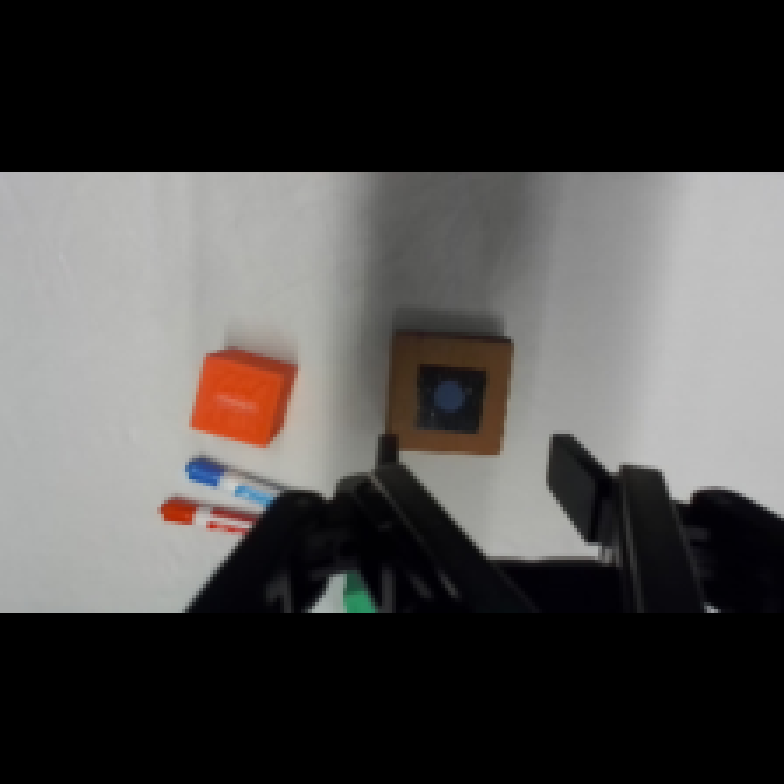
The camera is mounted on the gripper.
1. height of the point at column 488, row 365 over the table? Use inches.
Its height is 1.5 in.
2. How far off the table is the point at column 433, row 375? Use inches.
Its height is 1.5 in.
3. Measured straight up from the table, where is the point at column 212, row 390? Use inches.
Its height is 2.0 in.
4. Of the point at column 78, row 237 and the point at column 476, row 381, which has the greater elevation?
The point at column 476, row 381 is higher.
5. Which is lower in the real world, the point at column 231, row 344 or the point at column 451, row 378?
The point at column 231, row 344 is lower.
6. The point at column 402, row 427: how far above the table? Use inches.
Its height is 1.4 in.
